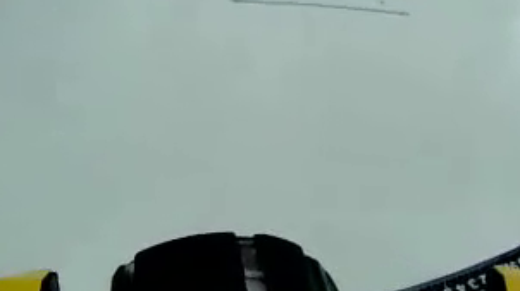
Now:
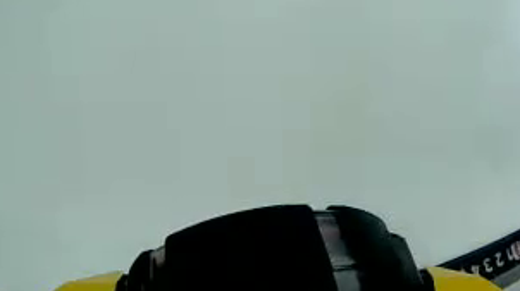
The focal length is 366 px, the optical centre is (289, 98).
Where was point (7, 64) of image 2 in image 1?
[28, 107]
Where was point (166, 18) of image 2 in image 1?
[170, 67]
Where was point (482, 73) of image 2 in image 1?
[472, 112]
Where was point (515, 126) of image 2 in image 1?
[499, 164]
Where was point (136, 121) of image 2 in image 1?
[139, 163]
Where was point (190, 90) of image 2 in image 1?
[187, 136]
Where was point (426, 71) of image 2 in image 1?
[412, 114]
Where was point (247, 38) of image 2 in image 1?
[242, 87]
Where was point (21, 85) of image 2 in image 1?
[41, 127]
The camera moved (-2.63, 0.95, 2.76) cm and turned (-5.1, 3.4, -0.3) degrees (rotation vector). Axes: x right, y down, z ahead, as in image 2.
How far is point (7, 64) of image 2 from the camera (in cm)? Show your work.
In image 1: (28, 107)
Lens distortion: too large to triangulate
Estimated depth ≈ 20.9 cm
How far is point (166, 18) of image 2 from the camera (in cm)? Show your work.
In image 1: (170, 67)
Lens distortion: too large to triangulate
Estimated depth ≈ 29.4 cm
